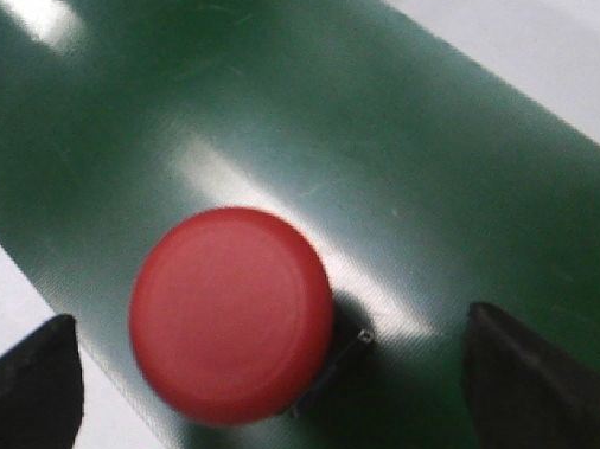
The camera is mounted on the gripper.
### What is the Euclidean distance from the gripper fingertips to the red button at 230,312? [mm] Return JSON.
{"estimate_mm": 29}

